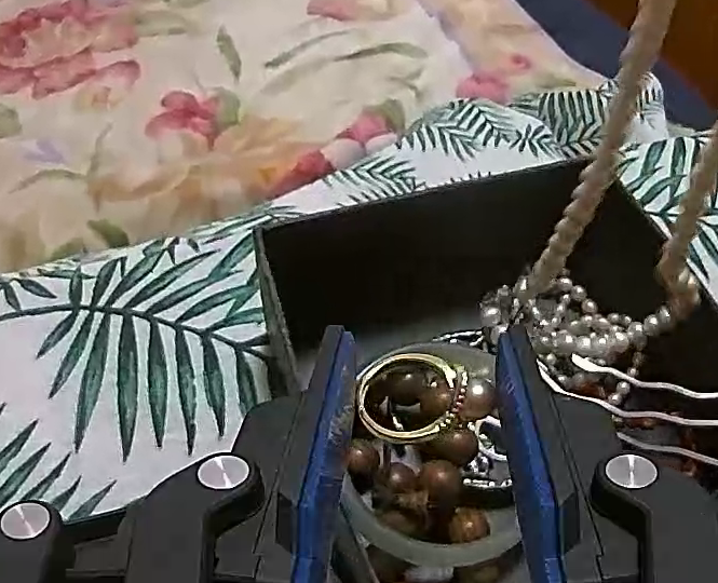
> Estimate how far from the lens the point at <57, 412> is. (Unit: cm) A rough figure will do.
About 22 centimetres from the camera.
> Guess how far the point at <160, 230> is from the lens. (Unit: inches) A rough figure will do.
Estimated at 25 inches.
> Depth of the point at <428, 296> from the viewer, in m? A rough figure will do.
0.24 metres from the camera.
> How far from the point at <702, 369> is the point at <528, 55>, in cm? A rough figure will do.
Roughly 78 centimetres.
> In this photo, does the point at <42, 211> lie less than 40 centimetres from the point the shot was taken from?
no
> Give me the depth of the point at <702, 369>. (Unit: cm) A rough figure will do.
Around 20 centimetres.
